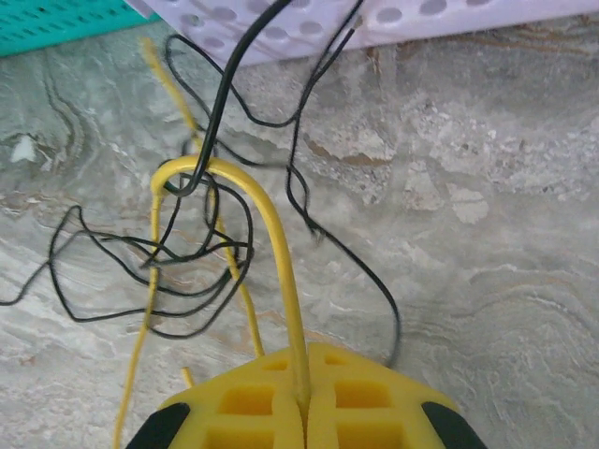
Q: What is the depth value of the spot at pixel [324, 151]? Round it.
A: About 16 centimetres
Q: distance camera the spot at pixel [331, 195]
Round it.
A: About 15 centimetres
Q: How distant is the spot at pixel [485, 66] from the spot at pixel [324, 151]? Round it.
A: About 7 centimetres
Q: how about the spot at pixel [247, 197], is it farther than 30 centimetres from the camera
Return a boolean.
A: False
